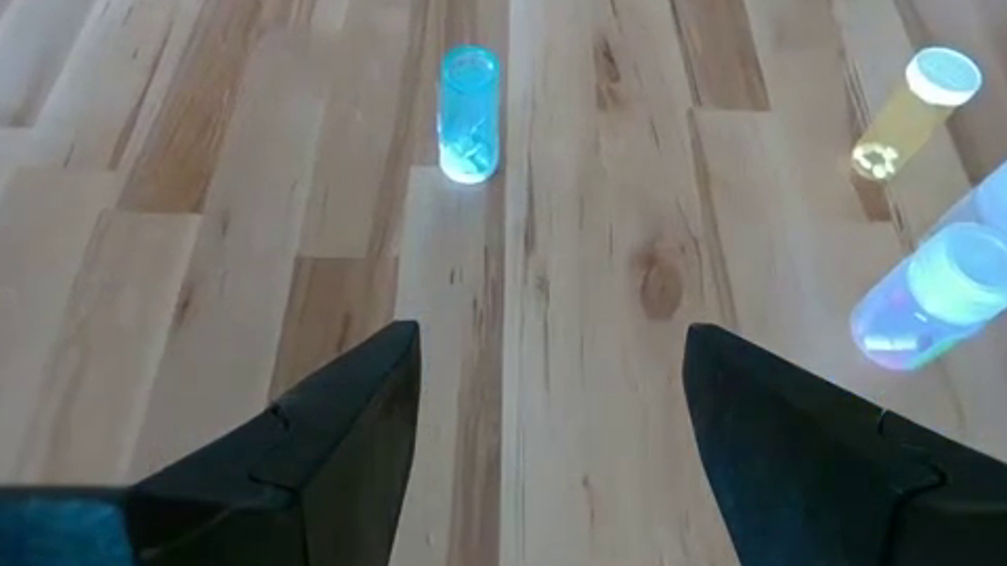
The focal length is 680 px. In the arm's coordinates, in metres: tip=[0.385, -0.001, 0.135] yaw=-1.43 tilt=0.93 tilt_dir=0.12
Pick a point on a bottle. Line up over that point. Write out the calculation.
Bottle: at (953, 286)
Spot straight below the gripper: (524, 529)
Gap right in the image ≈ 0.141 m
Gap up in the image ≈ 0.065 m
Image right, in the arm's axes = (cos(yaw), sin(yaw)) = (cos(-1.43), sin(-1.43)) = (0.140, -0.990)
Image up, in the arm's axes = (-sin(yaw), cos(yaw)) = (0.990, 0.140)
Move = gap right × image right + gap up × image up = 0.141 × (0.140, -0.990) + 0.065 × (0.990, 0.140) = (0.084, -0.130) m
New position = tip + move = (0.385, -0.001) + (0.084, -0.130) = (0.469, -0.131) m
Length of the move = √(0.084² + (-0.130)²) = 0.155 m
Lined up already (within 0.02 m)? 0.155 ≥ 0.02, so no
